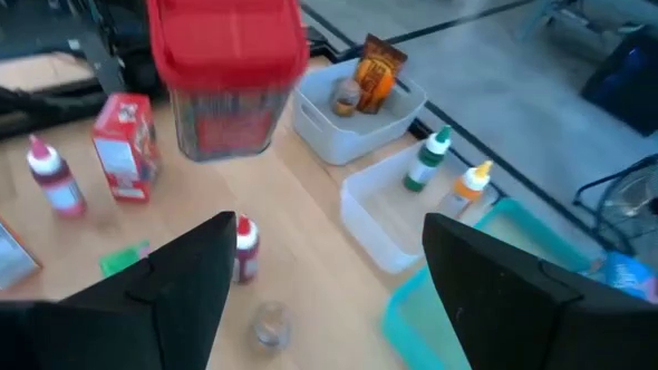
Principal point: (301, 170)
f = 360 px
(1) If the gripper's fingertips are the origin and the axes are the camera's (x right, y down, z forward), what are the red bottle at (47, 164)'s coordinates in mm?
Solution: (-277, -21, 271)
